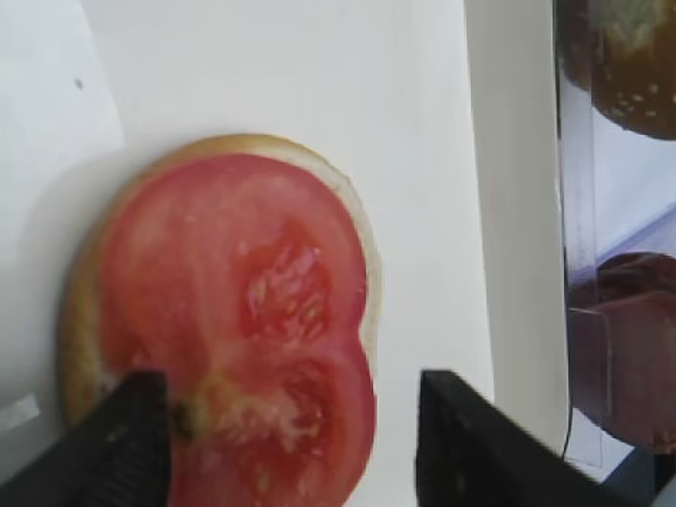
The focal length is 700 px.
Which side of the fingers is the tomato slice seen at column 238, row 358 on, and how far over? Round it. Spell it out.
left: one centimetre
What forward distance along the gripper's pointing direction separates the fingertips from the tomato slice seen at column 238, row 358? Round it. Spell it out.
two centimetres
